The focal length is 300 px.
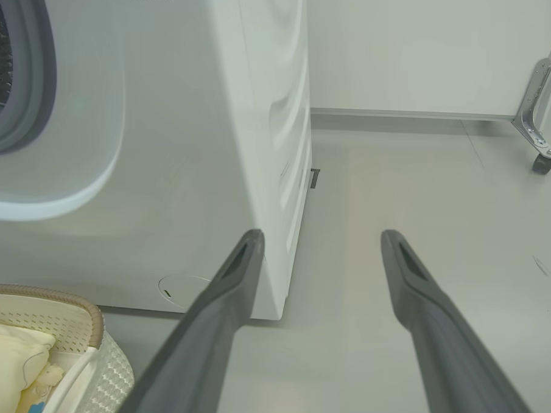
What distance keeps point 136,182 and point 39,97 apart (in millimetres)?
102

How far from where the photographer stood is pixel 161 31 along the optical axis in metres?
0.214

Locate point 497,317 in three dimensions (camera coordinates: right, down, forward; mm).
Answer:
(353, 175, 420)

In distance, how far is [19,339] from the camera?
40.0 centimetres

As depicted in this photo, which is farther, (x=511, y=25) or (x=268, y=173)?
(x=511, y=25)

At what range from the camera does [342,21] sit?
720 millimetres

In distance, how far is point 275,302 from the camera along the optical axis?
41.0 centimetres

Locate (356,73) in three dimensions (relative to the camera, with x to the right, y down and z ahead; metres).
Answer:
(0.210, -0.344, 0.785)

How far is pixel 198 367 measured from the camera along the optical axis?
0.062 metres

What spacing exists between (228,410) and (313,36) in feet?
2.609

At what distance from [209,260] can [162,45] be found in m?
0.224

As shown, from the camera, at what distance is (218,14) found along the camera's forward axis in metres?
0.206

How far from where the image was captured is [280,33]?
38.6cm

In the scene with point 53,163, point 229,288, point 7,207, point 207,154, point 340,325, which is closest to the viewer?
point 229,288

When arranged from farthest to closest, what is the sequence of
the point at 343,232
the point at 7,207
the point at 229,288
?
the point at 343,232
the point at 7,207
the point at 229,288

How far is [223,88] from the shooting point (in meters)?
0.230

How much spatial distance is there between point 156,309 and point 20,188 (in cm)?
22.6

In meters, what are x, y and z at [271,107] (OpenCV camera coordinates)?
(-0.003, -0.112, 0.352)

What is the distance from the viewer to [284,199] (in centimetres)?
44.4

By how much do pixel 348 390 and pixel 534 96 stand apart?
85.6 cm

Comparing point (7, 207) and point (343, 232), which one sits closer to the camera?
point (7, 207)

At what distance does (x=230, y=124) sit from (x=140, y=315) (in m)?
0.395
